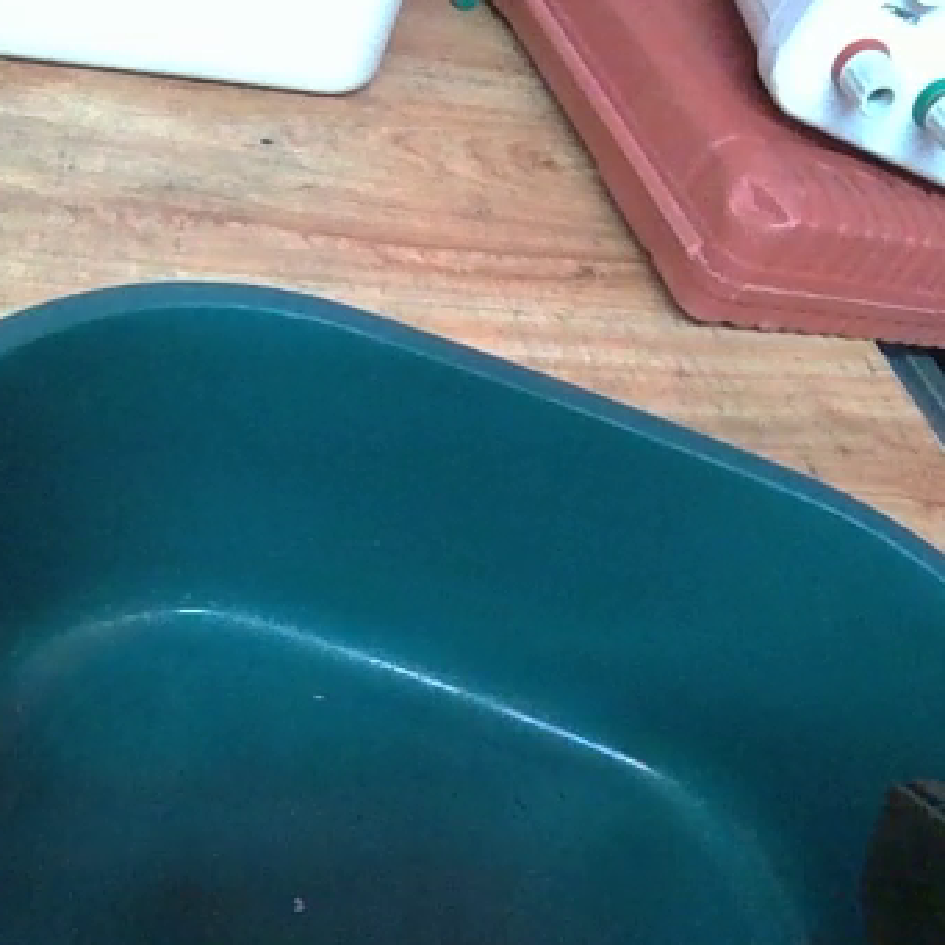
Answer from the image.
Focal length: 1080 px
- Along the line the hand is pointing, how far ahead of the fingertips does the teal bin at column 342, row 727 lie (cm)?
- 7.2 centimetres.
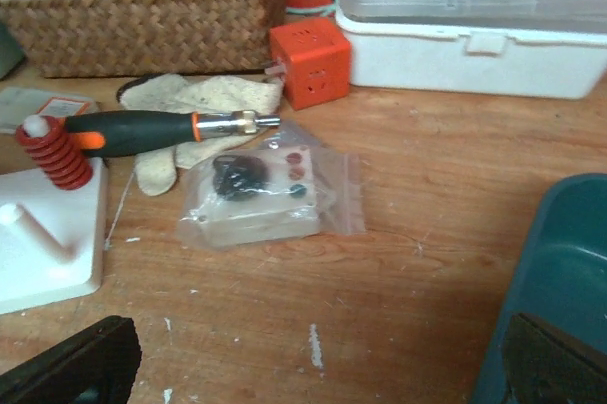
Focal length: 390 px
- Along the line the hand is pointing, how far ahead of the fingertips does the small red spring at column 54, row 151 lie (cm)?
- 18.2 centimetres.
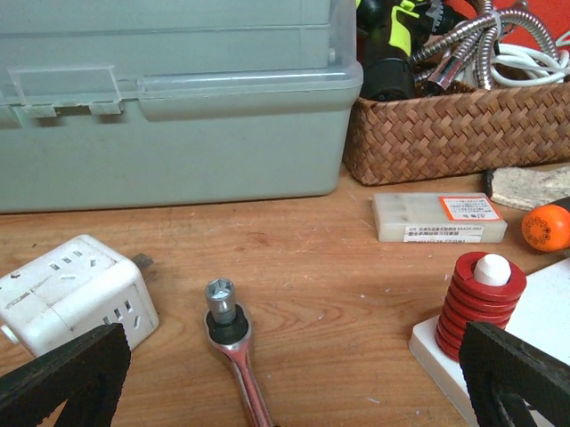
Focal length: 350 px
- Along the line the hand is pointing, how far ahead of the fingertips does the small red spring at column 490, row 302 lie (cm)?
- 4.9 centimetres.
